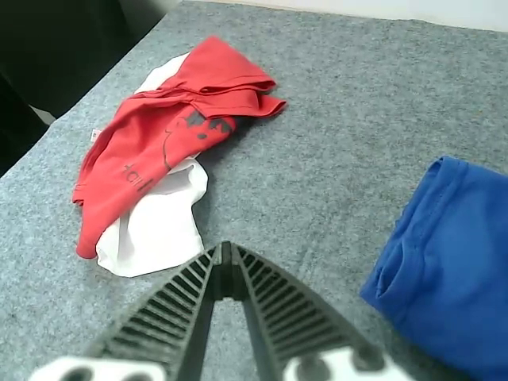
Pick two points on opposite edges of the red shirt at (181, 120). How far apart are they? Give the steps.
Actual size ≈ 24.9 cm
Edges: (78, 203), (253, 64)
Apparent size = √((253 − 78)² + (203 − 64)²) = 223 px
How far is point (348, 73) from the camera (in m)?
0.429
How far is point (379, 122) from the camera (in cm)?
37.7
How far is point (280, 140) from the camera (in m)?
0.387
